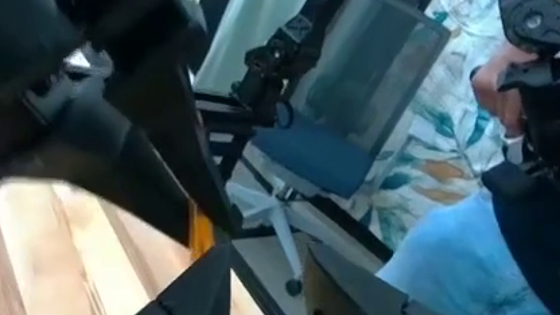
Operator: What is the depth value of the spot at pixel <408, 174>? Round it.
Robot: About 224 centimetres.
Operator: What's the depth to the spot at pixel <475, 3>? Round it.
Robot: About 199 centimetres.
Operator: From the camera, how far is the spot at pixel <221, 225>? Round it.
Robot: About 18 centimetres.
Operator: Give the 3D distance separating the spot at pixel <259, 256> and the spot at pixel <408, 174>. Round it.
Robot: About 90 centimetres.
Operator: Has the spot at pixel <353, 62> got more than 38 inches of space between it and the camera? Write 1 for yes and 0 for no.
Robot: 1
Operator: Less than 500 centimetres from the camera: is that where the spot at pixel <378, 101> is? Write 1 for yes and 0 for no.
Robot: 1
